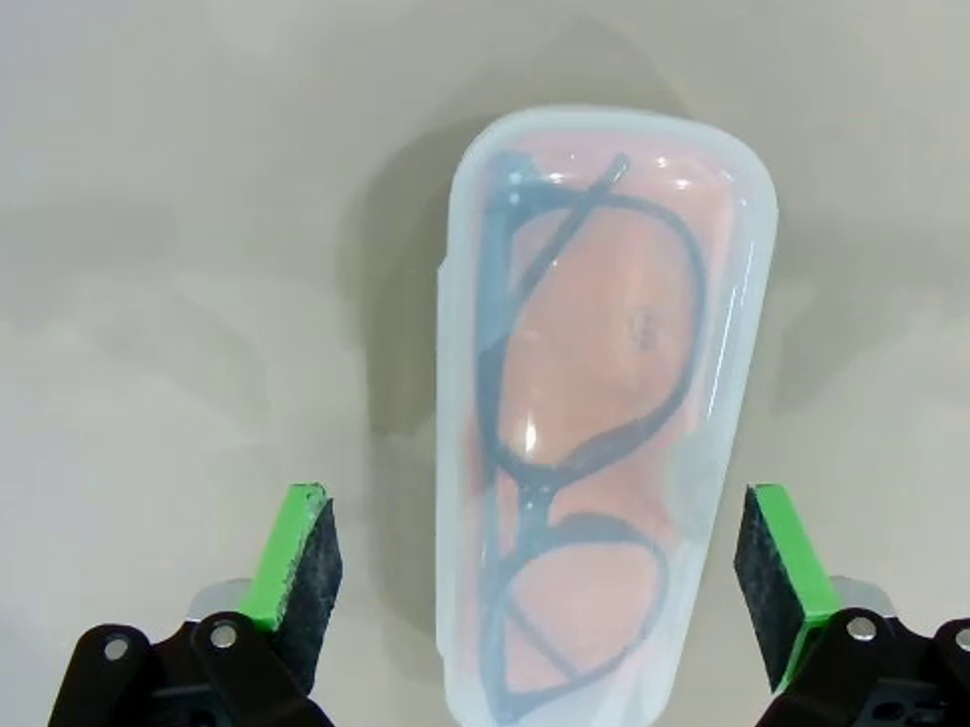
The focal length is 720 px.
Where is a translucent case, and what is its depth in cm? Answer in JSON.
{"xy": [614, 234], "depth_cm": 14.3}
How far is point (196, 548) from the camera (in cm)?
17.3
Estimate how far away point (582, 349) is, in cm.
15.1
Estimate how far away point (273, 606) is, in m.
0.096
